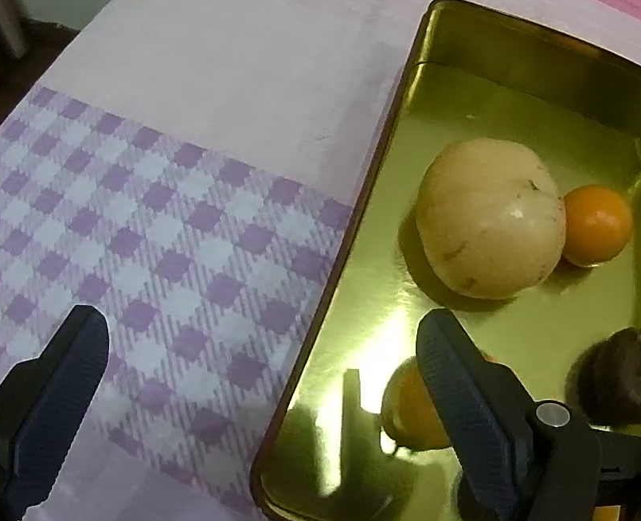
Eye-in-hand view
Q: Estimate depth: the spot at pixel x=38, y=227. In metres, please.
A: 0.210
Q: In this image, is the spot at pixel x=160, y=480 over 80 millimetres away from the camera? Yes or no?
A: Yes.
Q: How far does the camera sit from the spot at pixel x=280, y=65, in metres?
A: 0.253
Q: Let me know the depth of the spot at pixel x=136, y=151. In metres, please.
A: 0.228
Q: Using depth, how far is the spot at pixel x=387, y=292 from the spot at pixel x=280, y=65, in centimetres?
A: 13.7
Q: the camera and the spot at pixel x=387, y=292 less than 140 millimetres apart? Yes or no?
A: No.
